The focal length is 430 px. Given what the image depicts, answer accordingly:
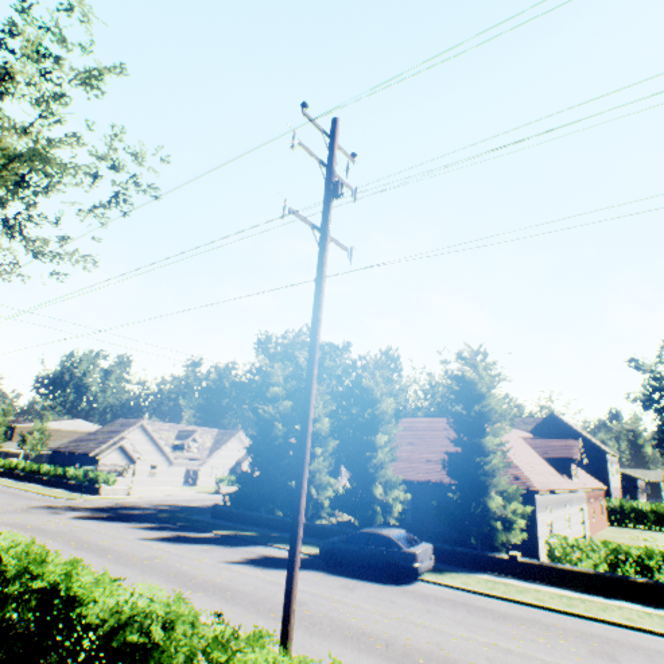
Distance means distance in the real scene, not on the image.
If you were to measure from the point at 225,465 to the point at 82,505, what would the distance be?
3035cm

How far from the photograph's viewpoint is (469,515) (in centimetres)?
2071

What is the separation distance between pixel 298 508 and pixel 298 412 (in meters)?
29.7

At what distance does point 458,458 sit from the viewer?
21.2 meters

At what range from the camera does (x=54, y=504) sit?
109 feet

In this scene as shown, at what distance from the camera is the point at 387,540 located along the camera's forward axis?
57.9ft

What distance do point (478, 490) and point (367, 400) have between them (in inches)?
318

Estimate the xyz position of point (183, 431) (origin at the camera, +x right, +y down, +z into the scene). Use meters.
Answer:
(-20.08, 13.72, 61.16)

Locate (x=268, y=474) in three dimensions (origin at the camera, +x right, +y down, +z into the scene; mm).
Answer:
(-4167, 9712, 30017)

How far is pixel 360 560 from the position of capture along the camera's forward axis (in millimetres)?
17951

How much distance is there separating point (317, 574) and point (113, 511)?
67.1ft

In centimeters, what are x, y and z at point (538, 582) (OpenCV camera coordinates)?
(839, 1014, 1741)

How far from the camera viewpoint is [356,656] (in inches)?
404

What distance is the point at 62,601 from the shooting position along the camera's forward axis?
28.1 feet

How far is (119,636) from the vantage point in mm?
7217

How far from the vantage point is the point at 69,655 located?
25.6ft

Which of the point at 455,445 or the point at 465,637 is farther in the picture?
the point at 455,445

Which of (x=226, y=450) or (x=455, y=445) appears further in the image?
(x=226, y=450)

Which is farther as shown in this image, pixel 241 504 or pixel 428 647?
pixel 241 504

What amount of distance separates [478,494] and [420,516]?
557 centimetres

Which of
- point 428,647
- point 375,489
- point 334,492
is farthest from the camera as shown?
point 334,492

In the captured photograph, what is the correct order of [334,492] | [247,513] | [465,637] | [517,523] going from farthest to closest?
[247,513] > [334,492] > [517,523] > [465,637]

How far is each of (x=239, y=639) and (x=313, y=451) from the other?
2160cm
